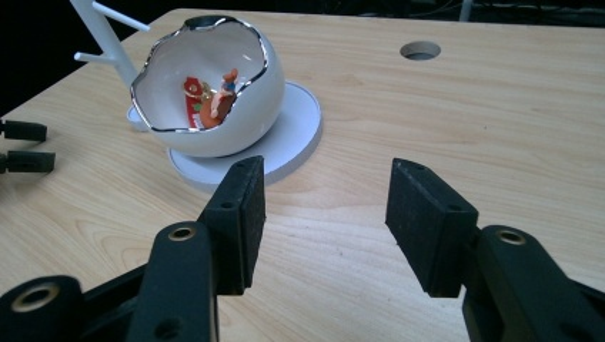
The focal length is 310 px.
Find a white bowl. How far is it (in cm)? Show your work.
Location: (217, 44)
Endpoints: (173, 34), (251, 145)
Size in the image = √((251 − 173)² + (145 − 34)²) = 136 px
Actual size ≈ 13.3 cm
Depth = focal length × actual size ÷ size in the image = 310 × 13.3 ÷ 136 = 30.3 cm
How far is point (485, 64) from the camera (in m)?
0.356
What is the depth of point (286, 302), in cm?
21.6
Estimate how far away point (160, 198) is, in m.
0.303
